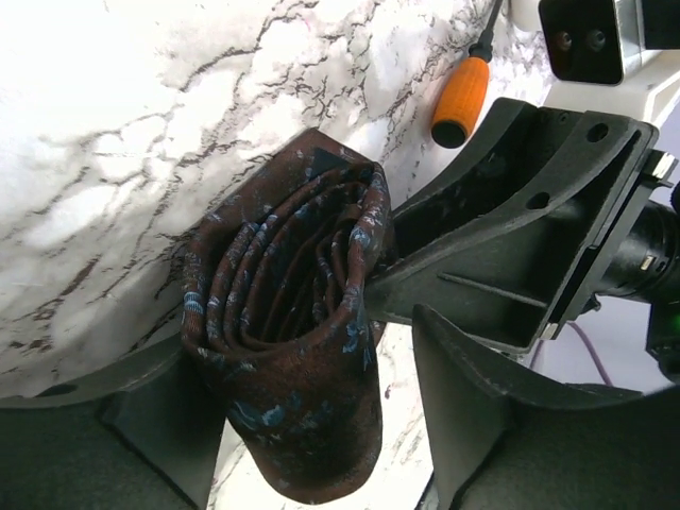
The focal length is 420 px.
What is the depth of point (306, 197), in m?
0.160
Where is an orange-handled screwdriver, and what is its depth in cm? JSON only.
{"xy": [461, 101], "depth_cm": 25.0}
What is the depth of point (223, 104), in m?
0.137
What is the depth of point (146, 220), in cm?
12.1
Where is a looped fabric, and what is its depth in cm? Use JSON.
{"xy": [310, 406], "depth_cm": 11.0}
